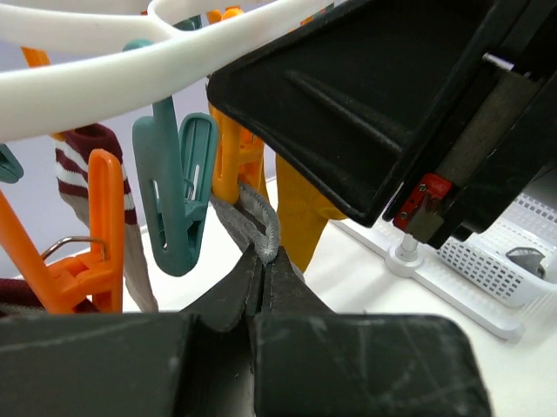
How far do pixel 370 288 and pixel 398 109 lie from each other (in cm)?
48.5

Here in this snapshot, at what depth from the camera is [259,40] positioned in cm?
10.7

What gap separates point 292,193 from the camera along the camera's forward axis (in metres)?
0.17

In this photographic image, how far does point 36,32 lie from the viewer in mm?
99

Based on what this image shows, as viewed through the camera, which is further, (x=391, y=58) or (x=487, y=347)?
(x=487, y=347)

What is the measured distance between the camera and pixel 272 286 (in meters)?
0.10

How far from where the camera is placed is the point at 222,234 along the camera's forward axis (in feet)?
2.03

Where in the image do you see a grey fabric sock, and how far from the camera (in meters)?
(257, 221), 0.142 meters

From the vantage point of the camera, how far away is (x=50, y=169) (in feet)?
1.64

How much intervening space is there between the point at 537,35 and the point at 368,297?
1.616ft

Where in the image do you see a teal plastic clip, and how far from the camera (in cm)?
(177,195), 11.0 cm

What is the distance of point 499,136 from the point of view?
3.05 inches

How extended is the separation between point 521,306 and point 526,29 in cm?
57.9

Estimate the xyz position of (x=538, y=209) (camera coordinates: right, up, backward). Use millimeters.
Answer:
(479, 7, -627)

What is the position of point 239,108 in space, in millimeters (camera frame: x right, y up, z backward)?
(-14, 36, -117)

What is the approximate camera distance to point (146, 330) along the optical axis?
0.108 ft

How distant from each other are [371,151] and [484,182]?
0.03 meters

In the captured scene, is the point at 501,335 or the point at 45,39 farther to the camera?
the point at 501,335

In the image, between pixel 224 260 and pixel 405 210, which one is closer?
pixel 405 210
